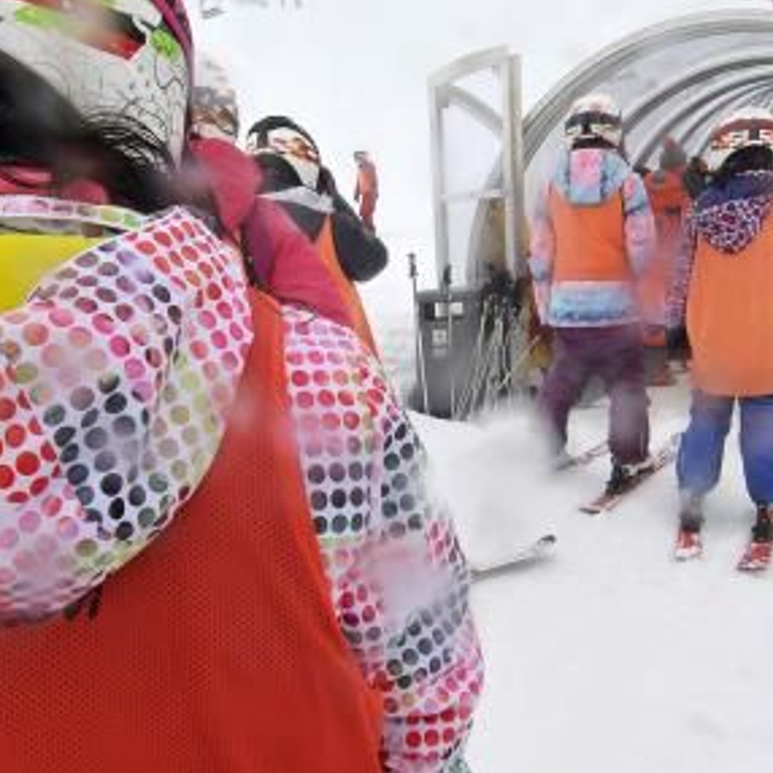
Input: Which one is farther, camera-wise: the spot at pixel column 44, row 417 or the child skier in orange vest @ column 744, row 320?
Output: The child skier in orange vest @ column 744, row 320.
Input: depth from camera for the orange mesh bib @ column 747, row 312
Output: 10.3 ft.
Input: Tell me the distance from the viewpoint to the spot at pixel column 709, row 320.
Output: 10.6 ft.
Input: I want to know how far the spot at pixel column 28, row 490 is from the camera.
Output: 2.1 ft.
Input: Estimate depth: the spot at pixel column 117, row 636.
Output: 2.3 ft.
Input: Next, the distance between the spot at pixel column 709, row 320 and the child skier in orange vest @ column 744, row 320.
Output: 0.3 ft.
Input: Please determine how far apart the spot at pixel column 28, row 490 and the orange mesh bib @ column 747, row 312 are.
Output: 9.2 ft.
